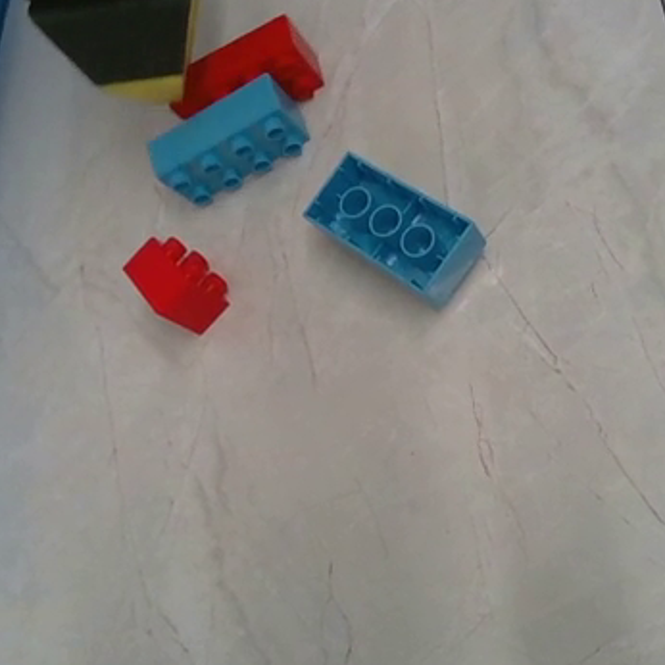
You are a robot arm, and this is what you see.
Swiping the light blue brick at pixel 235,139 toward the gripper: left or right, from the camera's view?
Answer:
Right
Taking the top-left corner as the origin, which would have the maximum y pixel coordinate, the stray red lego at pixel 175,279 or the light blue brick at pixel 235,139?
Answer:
The stray red lego
